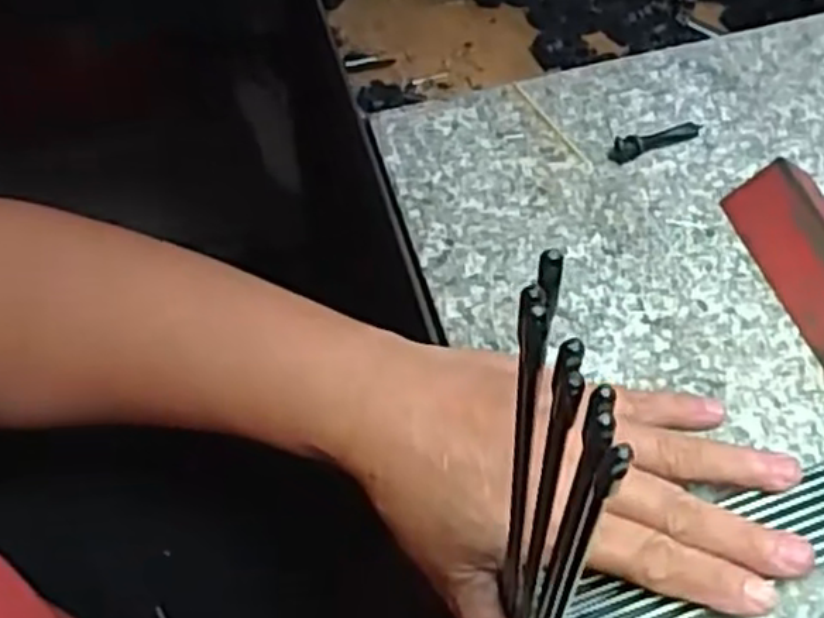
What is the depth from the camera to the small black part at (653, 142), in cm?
46.3
